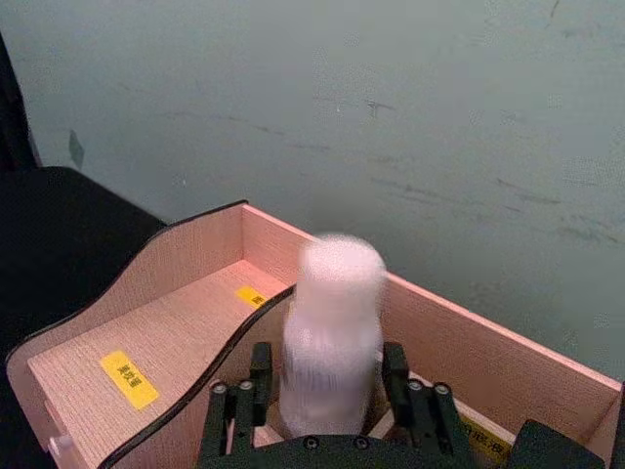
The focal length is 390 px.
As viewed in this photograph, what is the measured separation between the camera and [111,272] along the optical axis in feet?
1.51

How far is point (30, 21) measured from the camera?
2.077ft

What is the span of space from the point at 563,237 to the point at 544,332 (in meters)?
0.08

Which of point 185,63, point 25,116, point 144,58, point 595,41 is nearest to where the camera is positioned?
point 595,41

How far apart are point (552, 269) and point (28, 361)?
1.129ft

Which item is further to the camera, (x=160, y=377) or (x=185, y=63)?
(x=185, y=63)

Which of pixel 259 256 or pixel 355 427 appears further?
pixel 259 256

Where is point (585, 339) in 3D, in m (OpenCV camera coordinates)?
(0.191, 0.073, 0.265)

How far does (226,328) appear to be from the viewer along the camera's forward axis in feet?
0.88

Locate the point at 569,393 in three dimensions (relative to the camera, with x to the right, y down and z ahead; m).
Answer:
(0.127, 0.078, 0.186)

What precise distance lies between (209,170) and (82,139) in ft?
1.16

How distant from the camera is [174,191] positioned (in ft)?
1.77

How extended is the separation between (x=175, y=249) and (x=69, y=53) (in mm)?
500

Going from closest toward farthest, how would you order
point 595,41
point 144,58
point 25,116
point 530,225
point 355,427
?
1. point 355,427
2. point 595,41
3. point 530,225
4. point 144,58
5. point 25,116

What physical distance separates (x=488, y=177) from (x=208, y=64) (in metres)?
0.30

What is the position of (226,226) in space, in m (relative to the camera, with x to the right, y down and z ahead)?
(-0.069, -0.007, 0.317)

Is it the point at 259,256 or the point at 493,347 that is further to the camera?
the point at 259,256

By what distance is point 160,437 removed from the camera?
0.612ft

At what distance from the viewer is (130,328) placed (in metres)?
0.26

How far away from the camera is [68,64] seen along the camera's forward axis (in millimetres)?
606

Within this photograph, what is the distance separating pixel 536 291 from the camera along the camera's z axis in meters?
0.27

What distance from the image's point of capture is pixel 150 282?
0.925ft

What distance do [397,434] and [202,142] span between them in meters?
0.38
